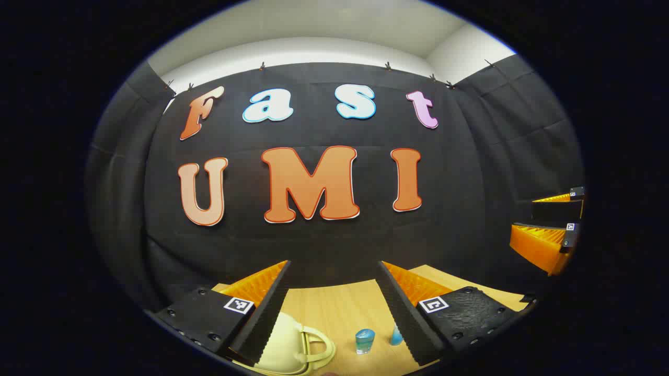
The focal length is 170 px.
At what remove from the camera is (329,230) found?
28.08 inches

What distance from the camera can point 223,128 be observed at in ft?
2.17

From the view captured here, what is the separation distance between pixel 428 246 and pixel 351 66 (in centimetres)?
129.1

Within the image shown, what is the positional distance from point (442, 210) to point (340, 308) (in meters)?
0.78

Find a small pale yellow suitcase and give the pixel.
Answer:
(293,344)

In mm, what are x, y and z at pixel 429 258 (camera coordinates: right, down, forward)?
(565, 453, 792)

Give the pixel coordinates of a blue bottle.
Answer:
(396,336)

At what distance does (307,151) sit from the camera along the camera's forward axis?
70.4 cm

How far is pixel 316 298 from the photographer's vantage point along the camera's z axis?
0.66 meters

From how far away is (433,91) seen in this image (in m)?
0.79

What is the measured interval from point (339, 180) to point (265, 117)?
49.9 centimetres

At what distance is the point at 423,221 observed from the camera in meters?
0.78

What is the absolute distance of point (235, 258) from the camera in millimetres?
650

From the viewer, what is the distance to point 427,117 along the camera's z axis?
78.0cm

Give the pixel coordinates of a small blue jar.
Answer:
[365, 340]

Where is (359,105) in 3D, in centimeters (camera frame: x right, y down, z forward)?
(13.2, -49.0, 73.9)

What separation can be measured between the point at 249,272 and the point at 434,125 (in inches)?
53.35
